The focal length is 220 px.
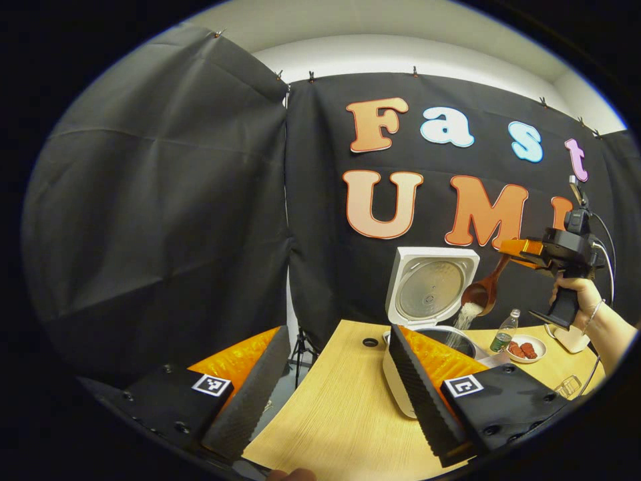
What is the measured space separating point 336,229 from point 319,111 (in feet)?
2.281

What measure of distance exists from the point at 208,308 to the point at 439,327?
0.696m

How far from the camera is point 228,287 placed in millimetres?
675

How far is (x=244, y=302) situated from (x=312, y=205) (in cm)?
56.4

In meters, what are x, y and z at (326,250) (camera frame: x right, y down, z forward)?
(0.027, 0.052, 1.014)

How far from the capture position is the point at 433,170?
2.375 feet

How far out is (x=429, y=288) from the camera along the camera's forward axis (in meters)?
0.472

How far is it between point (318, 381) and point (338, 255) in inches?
25.36

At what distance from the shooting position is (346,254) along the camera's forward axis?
960 millimetres

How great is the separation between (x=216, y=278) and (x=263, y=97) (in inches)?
34.75

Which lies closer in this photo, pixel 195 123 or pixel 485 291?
pixel 485 291

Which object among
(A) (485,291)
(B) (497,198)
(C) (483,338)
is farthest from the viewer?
(B) (497,198)

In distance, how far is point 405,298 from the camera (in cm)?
48.3

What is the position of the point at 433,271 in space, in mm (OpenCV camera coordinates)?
(267, 84, 455)

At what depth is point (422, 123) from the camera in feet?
2.328

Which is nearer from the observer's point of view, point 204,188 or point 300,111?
point 204,188

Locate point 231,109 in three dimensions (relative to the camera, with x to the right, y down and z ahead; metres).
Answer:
(-0.342, -0.542, 0.600)

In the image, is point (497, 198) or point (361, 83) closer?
point (497, 198)

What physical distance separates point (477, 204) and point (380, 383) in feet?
2.593

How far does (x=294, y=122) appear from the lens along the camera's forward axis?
93.4 centimetres

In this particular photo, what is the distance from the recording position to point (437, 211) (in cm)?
73.6

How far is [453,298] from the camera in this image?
1.568 ft

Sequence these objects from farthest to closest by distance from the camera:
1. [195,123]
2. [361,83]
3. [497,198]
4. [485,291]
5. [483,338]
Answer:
[361,83] → [497,198] → [483,338] → [195,123] → [485,291]
